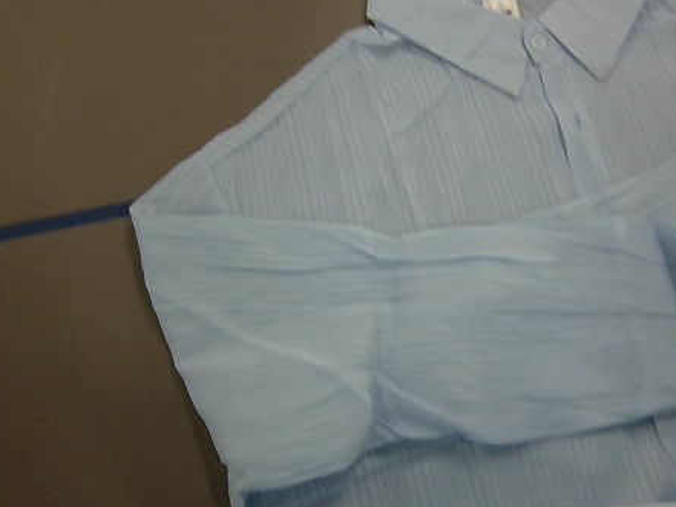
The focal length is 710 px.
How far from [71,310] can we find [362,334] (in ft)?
0.596

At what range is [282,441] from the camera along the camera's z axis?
0.426m

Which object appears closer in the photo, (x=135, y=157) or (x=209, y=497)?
(x=209, y=497)

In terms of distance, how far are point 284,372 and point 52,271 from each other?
0.527ft

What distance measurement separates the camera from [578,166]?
478mm

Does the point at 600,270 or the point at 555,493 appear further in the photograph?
the point at 600,270

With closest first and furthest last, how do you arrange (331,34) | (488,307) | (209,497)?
(209,497) → (488,307) → (331,34)

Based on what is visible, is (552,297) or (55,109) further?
(55,109)

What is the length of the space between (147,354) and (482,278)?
21.4cm

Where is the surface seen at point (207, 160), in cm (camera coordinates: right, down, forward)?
(-8.7, -6.3, 47.9)

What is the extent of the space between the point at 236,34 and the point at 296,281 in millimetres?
188

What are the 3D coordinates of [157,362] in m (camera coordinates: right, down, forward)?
(-0.111, 0.067, 0.440)

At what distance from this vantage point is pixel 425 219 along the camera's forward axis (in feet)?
1.526

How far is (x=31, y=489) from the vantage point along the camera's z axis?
0.416m

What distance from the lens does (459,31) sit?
51.1cm

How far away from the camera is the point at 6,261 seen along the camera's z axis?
0.456m

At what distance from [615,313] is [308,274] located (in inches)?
7.76

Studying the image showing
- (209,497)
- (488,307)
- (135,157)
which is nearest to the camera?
(209,497)

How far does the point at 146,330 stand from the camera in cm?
44.5

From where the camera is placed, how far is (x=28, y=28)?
506mm

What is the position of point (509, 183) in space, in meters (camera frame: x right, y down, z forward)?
(0.115, -0.047, 0.475)

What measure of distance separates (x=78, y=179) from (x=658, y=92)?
403mm

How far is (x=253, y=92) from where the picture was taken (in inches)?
19.52
